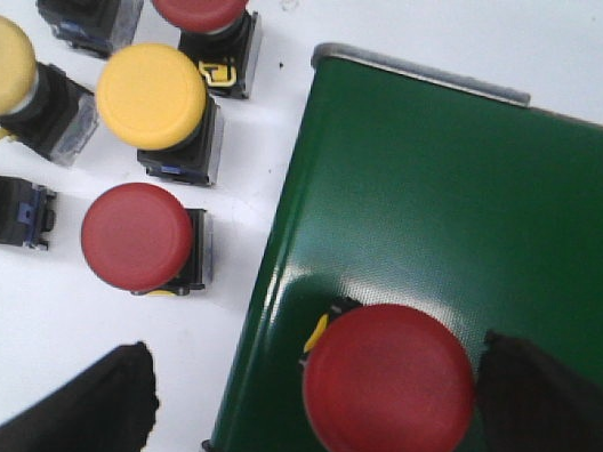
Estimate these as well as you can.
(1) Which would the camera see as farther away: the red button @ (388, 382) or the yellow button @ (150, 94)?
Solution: The yellow button, by depth.
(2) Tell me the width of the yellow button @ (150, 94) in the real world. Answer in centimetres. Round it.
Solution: Somewhere near 4 cm.
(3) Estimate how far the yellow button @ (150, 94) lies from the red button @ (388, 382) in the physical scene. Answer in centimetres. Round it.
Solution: About 14 cm.
